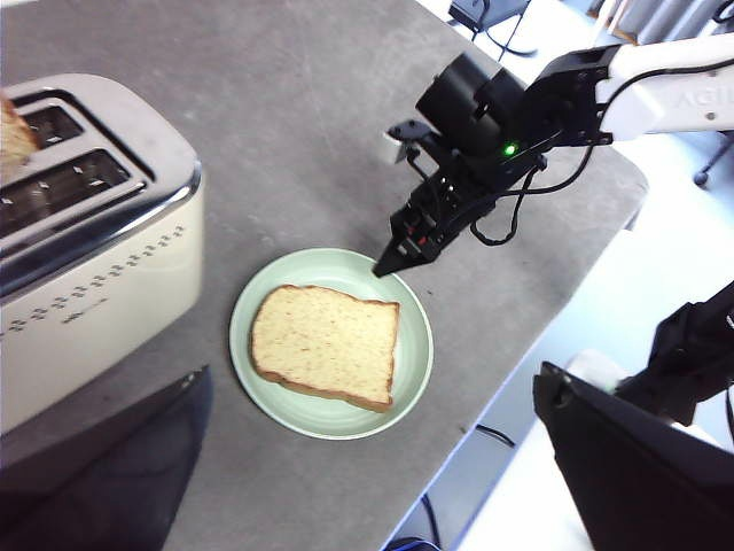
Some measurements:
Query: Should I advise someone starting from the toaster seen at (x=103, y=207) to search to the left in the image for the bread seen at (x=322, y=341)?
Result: no
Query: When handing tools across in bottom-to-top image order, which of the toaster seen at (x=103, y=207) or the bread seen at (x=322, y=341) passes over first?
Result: the bread
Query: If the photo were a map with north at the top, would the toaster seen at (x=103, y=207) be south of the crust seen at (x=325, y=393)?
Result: no
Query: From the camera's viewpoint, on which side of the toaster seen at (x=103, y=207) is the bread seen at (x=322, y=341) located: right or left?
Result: right
